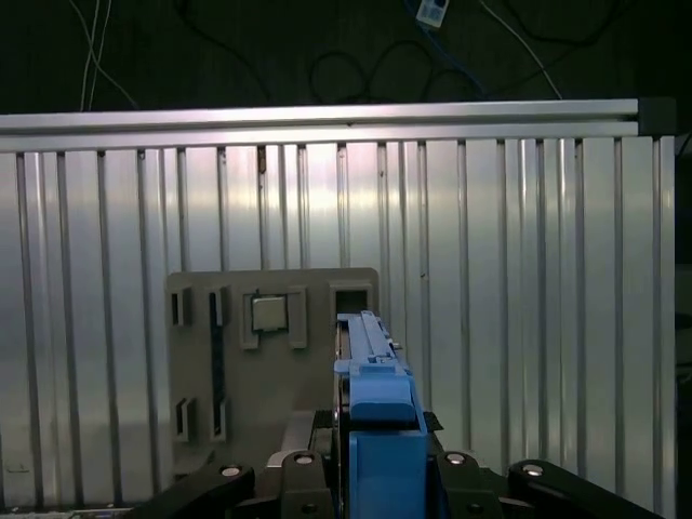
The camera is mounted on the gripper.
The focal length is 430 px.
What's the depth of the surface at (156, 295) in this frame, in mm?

Roughly 427mm

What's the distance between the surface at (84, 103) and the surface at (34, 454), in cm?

Roughly 114.5cm

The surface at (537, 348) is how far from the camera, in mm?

Roughly 434mm

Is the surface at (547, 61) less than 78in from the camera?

Yes

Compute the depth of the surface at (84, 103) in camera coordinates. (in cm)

Roughly 124.5cm

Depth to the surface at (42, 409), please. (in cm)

Roughly 42.9cm

